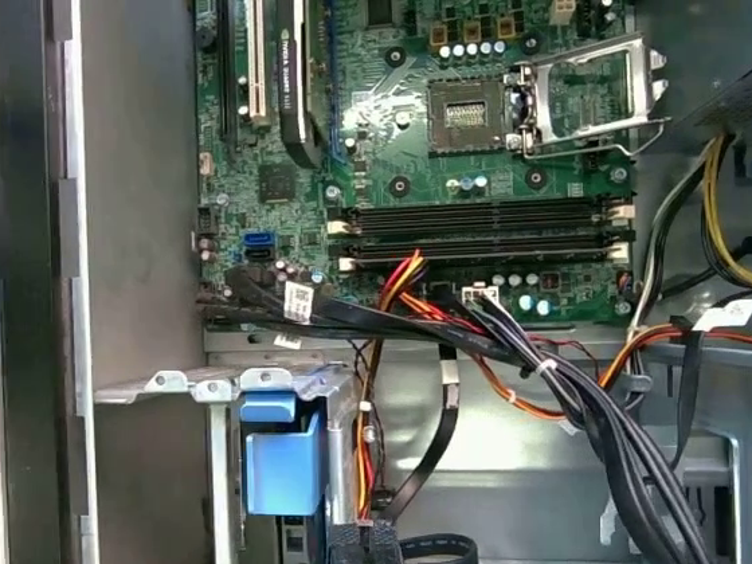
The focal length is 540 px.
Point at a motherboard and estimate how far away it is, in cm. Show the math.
Pixel: (368, 134)
Opposite edges: (199, 162), (631, 162)
Size in the image = 631 - 199 = 432 px
True size ~ 24.2 cm
Distance = focal length * true size / size in the image = 540 * 24.2 / 432 = 30.2 cm
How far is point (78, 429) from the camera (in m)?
0.169
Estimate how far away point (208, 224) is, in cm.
31.3
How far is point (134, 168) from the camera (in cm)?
24.8
